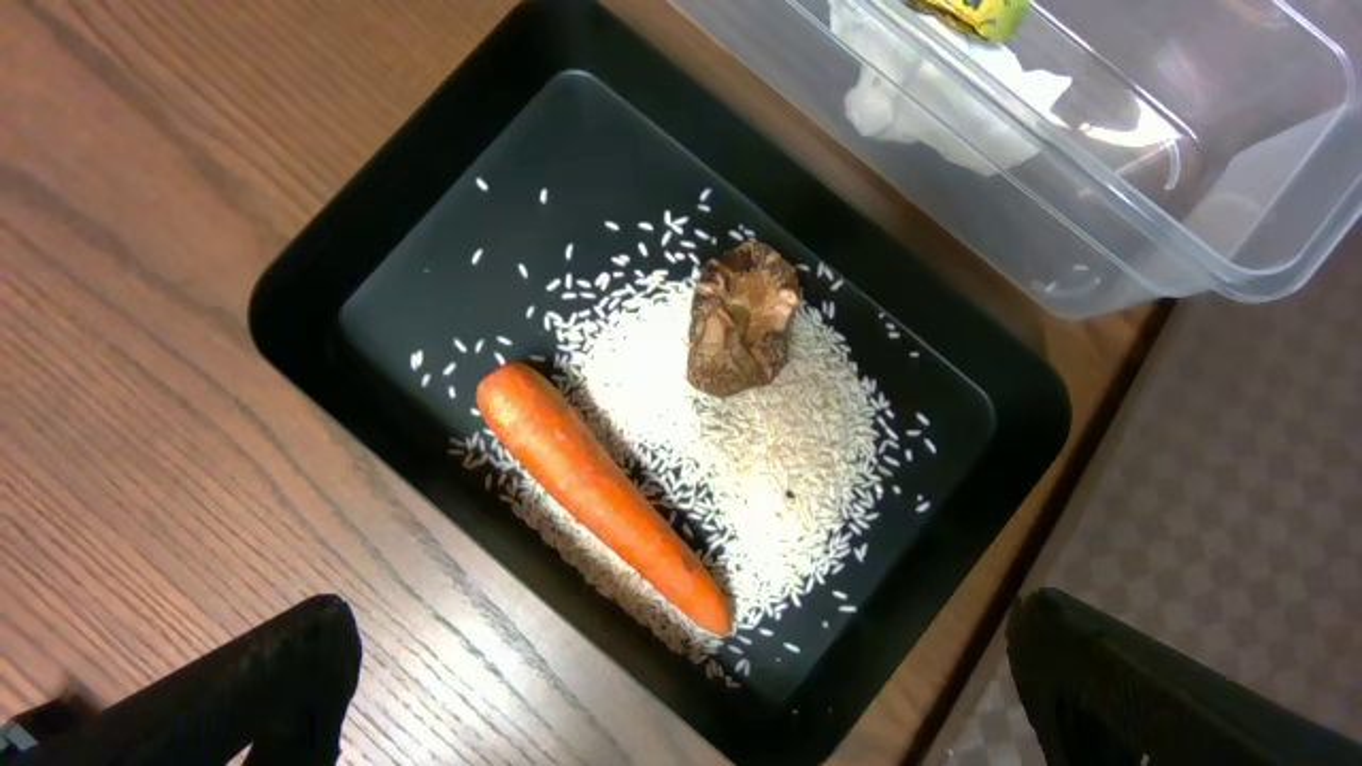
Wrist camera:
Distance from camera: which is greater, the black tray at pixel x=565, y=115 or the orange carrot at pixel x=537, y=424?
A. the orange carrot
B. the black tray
B
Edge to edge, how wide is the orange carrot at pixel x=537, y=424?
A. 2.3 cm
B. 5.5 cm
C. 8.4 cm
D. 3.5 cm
A
